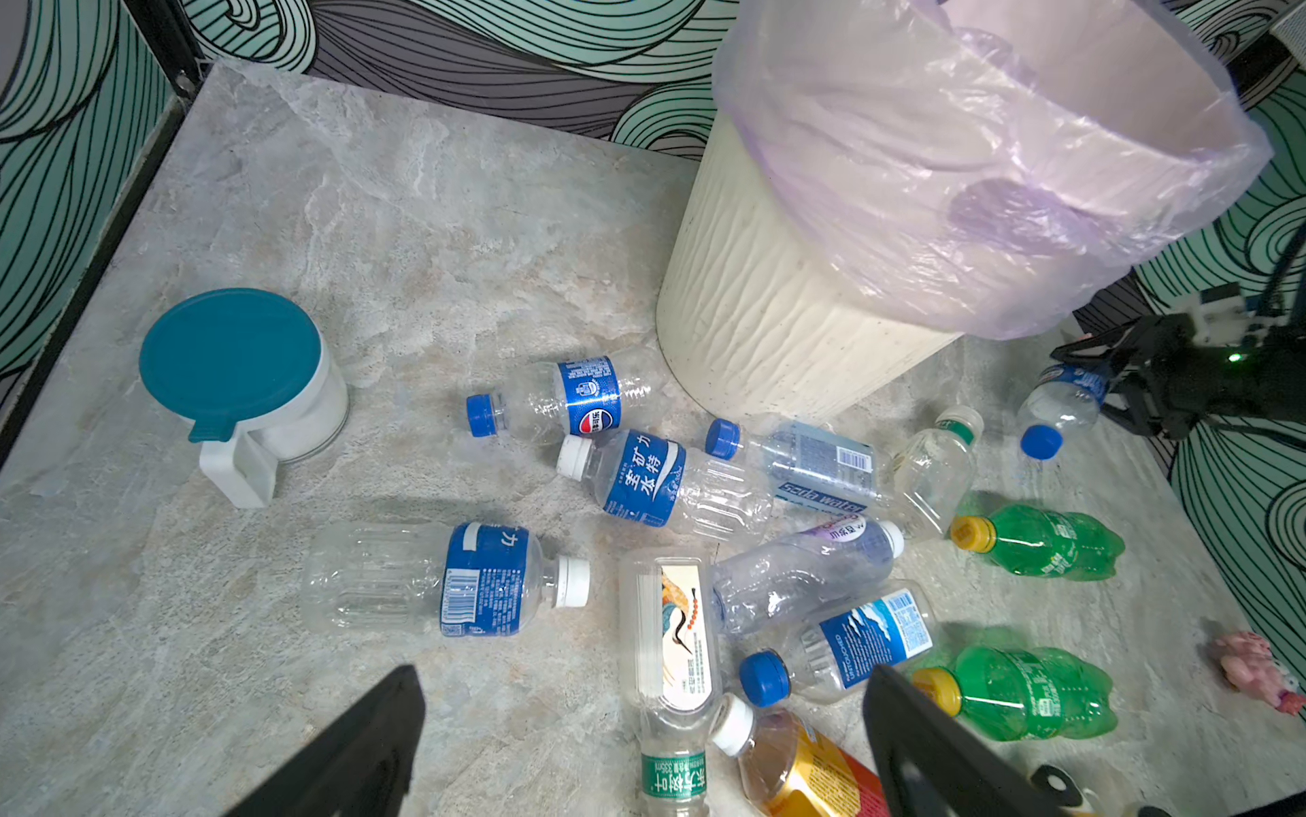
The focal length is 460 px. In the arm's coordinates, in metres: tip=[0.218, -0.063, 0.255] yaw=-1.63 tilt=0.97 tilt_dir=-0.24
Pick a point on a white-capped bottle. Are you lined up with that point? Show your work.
White-capped bottle: pixel (437, 579)
Spot straight below the gripper: (545, 679)
Gap right in the picture ≈ -0.073 m
Gap up in the picture ≈ 0.051 m
Picture right, in the arm's axes = (cos(yaw), sin(yaw)) = (cos(-1.63), sin(-1.63)) = (-0.059, -0.998)
Picture up, in the arm's axes = (-sin(yaw), cos(yaw)) = (0.998, -0.059)
Move = gap right * picture right + gap up * picture up = -0.073 * (-0.059, -0.998) + 0.051 * (0.998, -0.059) = (0.055, 0.070) m
New position = tip + move = (0.218, -0.063) + (0.055, 0.070) = (0.273, 0.007) m
Length of the move = sqrt(0.055^2 + 0.070^2) = 0.089 m
Lined up (within 0.02 m)? 0.089 >= 0.02, so no
